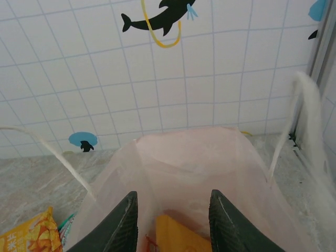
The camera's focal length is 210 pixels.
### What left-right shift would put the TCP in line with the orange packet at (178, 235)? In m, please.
right by 0.007

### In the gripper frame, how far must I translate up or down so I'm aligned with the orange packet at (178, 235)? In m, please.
down by 0.158

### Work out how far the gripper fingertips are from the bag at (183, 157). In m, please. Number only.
0.135

